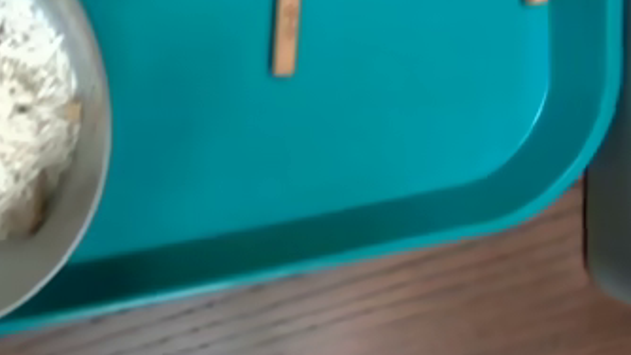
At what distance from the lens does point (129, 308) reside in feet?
0.686

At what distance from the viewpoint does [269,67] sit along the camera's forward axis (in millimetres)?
199

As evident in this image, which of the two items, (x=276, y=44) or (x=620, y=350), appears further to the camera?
(x=620, y=350)

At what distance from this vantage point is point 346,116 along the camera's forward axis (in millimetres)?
210

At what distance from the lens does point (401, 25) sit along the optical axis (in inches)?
8.15

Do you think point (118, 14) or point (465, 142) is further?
point (465, 142)

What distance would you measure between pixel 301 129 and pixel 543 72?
85 mm

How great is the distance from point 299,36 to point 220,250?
74mm

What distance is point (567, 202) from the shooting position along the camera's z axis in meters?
0.241

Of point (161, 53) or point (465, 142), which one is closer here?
point (161, 53)

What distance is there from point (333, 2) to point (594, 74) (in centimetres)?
8.9

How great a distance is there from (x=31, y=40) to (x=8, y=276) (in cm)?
6.8

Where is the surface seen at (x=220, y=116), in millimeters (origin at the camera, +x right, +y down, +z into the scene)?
(-32, -20, 199)

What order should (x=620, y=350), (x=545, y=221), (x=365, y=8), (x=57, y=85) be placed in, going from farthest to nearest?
(x=620, y=350)
(x=545, y=221)
(x=365, y=8)
(x=57, y=85)

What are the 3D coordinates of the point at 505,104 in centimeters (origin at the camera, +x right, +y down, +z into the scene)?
(6.4, -2.5, 22.3)

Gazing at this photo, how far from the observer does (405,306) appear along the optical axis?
0.772 feet

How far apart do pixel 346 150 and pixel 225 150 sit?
0.135 ft

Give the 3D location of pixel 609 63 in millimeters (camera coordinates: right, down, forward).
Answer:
(92, -36, 213)

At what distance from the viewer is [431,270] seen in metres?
0.234

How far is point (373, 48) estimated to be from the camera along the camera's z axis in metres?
0.206

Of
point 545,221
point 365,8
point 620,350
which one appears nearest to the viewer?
point 365,8

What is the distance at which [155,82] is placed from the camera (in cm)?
19.1

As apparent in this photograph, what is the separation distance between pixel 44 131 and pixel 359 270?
0.120m
